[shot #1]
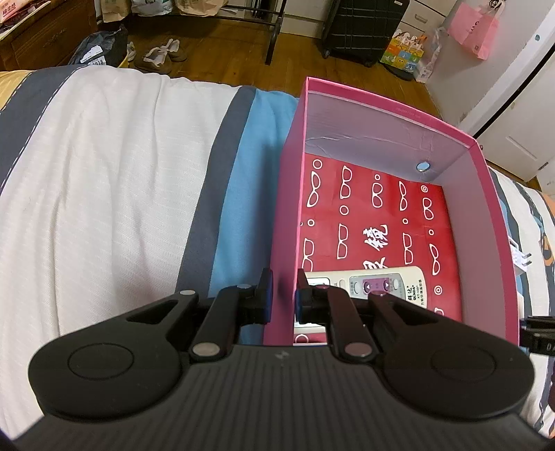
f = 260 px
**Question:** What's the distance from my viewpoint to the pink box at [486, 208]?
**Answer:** 20.1 cm

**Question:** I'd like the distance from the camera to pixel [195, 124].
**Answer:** 28.7 cm

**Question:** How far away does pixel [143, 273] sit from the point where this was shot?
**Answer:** 19.9 cm

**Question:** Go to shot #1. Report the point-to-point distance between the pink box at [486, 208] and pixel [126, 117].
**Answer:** 42.4 cm

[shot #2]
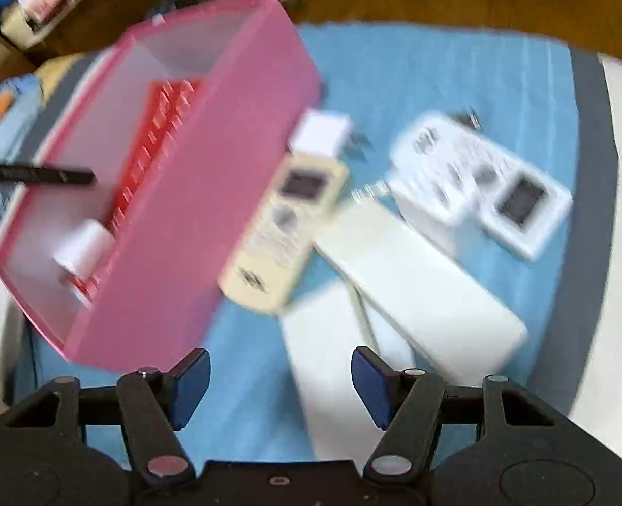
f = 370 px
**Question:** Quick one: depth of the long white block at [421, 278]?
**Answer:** 21.2 cm

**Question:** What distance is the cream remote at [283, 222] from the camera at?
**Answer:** 27.1 cm

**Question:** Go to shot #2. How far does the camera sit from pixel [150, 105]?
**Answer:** 37.6 cm

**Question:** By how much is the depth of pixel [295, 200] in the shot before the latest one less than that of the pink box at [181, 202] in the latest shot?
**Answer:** 7.0 cm

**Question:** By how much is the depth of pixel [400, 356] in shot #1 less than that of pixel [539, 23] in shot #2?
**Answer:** 74.4 cm

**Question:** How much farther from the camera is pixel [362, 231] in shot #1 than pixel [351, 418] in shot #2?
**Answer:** 4.4 cm

